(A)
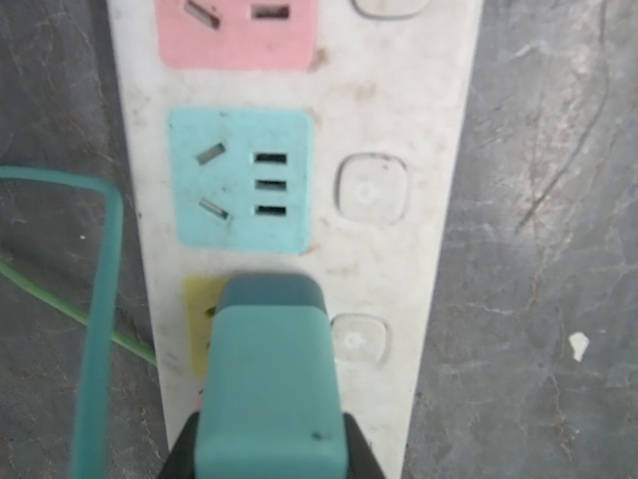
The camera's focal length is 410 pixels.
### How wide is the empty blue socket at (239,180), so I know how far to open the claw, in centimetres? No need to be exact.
3 cm

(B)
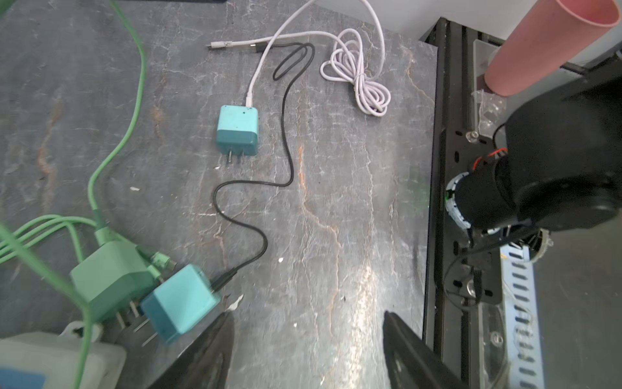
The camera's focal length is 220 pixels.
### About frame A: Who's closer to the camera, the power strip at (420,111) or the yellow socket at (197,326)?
the power strip

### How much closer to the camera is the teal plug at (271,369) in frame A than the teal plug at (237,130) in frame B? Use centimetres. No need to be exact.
15 cm

